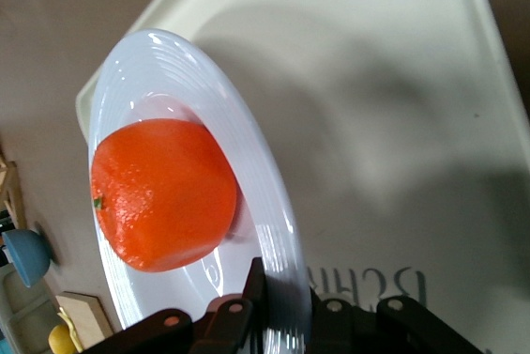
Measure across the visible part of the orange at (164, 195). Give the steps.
Real size: about 7.2 cm
Edges: (135, 123), (191, 261)
Apparent size = sqrt((191 - 135)^2 + (261 - 123)^2) = 149 px
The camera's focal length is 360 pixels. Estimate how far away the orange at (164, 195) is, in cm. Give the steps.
Depth = focal length * real size / apparent size = 360 * 7.2 / 149 = 17.4 cm
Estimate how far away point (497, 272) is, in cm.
14.4
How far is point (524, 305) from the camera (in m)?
0.141
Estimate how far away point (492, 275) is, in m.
0.145
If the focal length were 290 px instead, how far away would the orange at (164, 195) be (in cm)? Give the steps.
Depth = focal length * real size / apparent size = 290 * 7.2 / 149 = 14.0 cm
